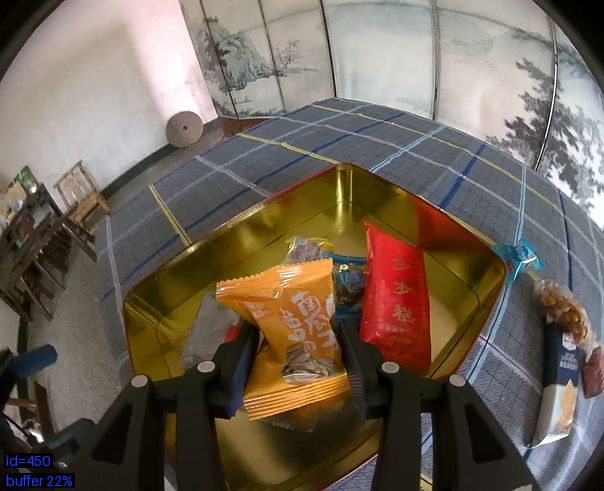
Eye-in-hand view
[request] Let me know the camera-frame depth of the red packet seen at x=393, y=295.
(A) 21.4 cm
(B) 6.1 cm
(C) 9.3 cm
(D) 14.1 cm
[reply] (D) 14.1 cm
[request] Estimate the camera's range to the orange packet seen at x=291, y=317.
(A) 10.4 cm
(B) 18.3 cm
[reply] (A) 10.4 cm
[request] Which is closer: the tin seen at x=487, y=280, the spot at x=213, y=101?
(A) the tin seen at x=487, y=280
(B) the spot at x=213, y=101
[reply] (A) the tin seen at x=487, y=280
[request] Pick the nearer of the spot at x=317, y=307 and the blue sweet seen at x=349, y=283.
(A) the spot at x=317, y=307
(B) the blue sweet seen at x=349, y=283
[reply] (A) the spot at x=317, y=307
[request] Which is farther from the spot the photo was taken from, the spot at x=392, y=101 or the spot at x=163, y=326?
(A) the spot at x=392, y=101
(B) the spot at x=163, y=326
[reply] (A) the spot at x=392, y=101
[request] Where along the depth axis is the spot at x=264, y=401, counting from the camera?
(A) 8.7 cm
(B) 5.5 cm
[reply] (A) 8.7 cm
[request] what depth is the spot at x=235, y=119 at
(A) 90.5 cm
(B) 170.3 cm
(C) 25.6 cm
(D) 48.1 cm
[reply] (B) 170.3 cm
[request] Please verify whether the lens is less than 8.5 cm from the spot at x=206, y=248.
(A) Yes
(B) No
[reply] (B) No
